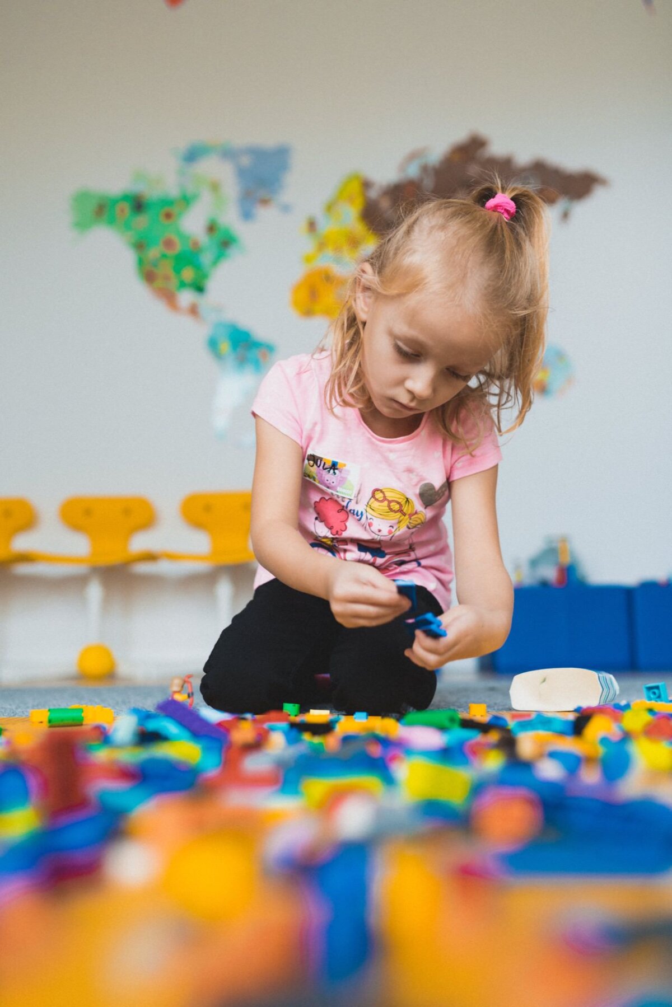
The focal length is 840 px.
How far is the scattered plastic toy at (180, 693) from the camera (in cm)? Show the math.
Edge pixels: (189, 675), (189, 707)
Real size ≈ 4.6 cm
Size in the image = 707 - 675 = 32 px
Distance = focal length · real size / size in the image = 840 · 4.6 / 32 = 120.7 cm
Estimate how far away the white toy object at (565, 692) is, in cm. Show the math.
Edge pixels: (509, 692), (619, 687)
Real size ≈ 14.9 cm
Size in the image = √((619 - 509)² + (692 - 687)²) = 110 px
Distance = focal length · real size / size in the image = 840 · 14.9 / 110 = 113.8 cm
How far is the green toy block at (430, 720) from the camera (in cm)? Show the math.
Edge pixels: (400, 720), (460, 720)
Real size ≈ 5.6 cm
Size in the image = 460 - 400 = 60 px
Distance = focal length · real size / size in the image = 840 · 5.6 / 60 = 78.4 cm
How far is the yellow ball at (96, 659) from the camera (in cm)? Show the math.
Edge pixels: (76, 662), (115, 662)
Real size ≈ 11.5 cm
Size in the image = 115 - 76 = 39 px
Distance = focal length · real size / size in the image = 840 · 11.5 / 39 = 247.7 cm
